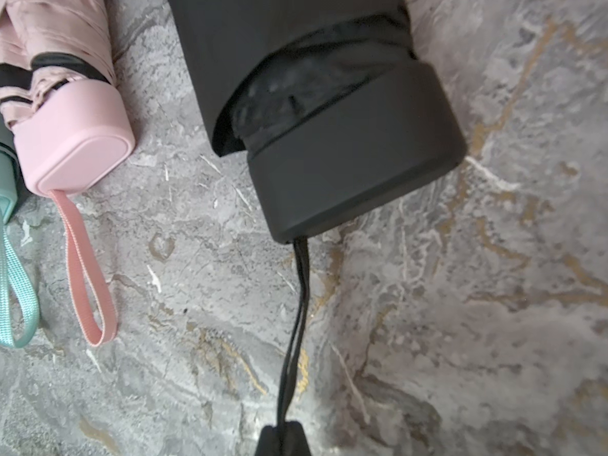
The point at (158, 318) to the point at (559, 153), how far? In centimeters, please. Roughly 14.7 cm.
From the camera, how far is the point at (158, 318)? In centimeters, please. Roughly 14.3 cm from the viewpoint.
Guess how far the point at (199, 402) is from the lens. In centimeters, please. It's roughly 13.1 cm from the lens.
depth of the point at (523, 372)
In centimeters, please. It's roughly 9.0 cm from the lens.
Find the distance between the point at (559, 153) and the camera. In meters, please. 0.091 m, roughly.
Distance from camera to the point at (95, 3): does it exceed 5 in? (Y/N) Y
